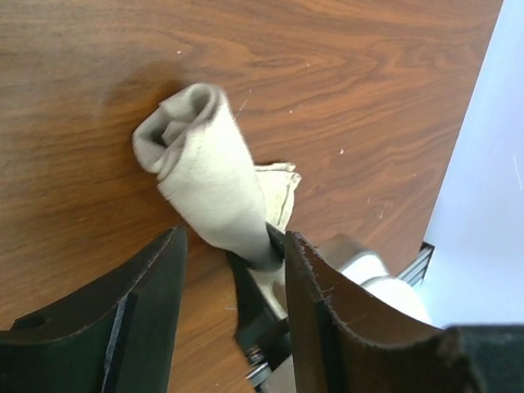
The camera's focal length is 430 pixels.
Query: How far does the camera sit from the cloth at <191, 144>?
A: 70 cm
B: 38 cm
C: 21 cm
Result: C
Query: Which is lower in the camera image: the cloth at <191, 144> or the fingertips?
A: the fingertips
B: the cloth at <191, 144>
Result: A
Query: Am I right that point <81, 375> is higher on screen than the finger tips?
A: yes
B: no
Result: B
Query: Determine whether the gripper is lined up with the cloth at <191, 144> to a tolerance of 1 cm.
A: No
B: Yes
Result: A
